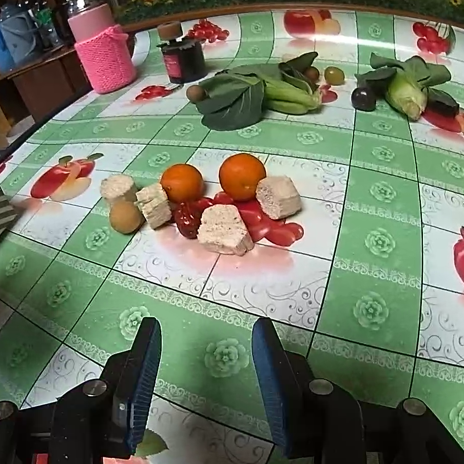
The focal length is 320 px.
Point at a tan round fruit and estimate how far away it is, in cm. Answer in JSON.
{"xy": [126, 217], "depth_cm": 21.6}
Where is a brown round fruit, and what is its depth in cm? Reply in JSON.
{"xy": [197, 92], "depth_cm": 33.6}
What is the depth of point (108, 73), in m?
0.429
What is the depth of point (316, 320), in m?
0.157
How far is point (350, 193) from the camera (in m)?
0.207
